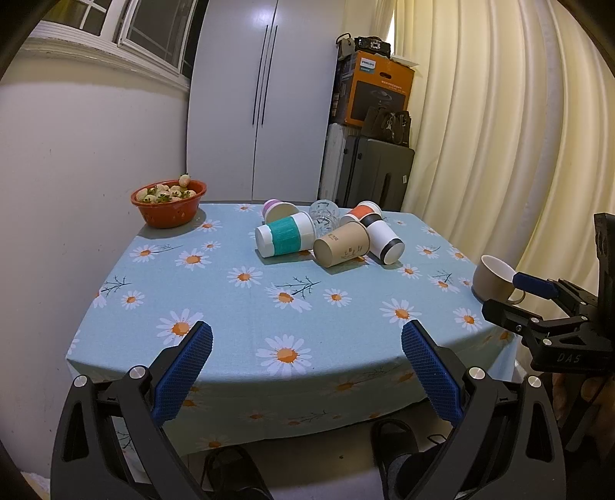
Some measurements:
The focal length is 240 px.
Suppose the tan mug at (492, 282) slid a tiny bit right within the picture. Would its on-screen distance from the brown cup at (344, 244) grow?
yes
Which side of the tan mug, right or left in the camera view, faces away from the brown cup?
right
